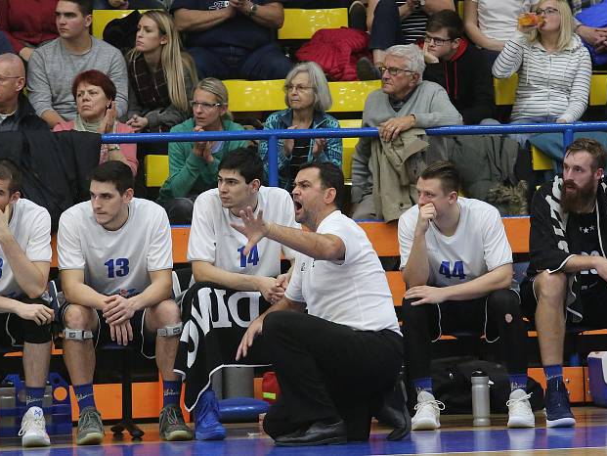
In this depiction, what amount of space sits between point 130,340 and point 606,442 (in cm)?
291

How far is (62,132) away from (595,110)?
5638 millimetres

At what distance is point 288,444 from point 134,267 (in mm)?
2178

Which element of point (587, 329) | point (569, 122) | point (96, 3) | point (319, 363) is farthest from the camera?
point (96, 3)

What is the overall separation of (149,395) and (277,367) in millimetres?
3873

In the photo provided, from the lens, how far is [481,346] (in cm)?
1443

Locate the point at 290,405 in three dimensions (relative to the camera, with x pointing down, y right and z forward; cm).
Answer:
(80, -6, 1146)

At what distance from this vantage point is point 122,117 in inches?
661

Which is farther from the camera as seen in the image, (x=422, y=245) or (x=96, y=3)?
(x=96, y=3)

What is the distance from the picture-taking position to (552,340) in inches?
508

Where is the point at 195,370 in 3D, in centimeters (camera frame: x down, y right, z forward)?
(70, -53, 1239)

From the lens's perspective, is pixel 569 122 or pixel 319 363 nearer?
pixel 319 363

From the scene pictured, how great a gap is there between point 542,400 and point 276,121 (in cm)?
295

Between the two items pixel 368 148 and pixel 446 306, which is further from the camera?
pixel 368 148

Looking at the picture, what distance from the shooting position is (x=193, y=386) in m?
12.3

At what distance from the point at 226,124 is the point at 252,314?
336 centimetres

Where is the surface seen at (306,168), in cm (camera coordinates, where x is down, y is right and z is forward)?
(-28, 1, 1188)

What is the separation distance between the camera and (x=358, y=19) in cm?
1987

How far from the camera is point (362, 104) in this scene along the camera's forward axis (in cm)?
1861

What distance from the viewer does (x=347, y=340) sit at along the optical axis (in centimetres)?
1126

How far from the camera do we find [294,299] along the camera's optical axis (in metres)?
12.3

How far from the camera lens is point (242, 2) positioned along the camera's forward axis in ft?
61.0

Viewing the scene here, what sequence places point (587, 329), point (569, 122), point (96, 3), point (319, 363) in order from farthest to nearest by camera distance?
point (96, 3), point (569, 122), point (587, 329), point (319, 363)
